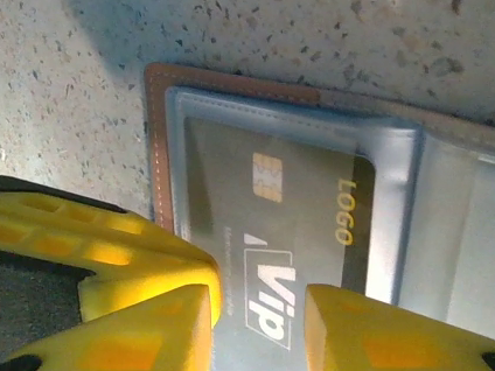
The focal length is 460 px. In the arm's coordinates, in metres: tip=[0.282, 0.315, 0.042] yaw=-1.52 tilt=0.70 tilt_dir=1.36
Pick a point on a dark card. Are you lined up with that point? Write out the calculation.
Dark card: pixel (307, 215)
Going straight down, the gripper lands at: (304, 268)
Gap right in the picture ≈ 0.001 m
Gap up in the picture ≈ 0.014 m
Picture right, in the arm's axes = (cos(yaw), sin(yaw)) = (cos(-1.52), sin(-1.52)) = (0.051, -0.999)
Picture up, in the arm's axes = (-sin(yaw), cos(yaw)) = (0.999, 0.051)
Move = gap right × picture right + gap up × picture up = 0.001 × (0.051, -0.999) + 0.014 × (0.999, 0.051) = (0.014, 0.000) m
New position = tip + move = (0.282, 0.315) + (0.014, 0.000) = (0.296, 0.315) m
Distance to move = √(0.014² + 0.000²) = 0.014 m
Lined up (within 0.02 m)? 0.014 < 0.02, so yes
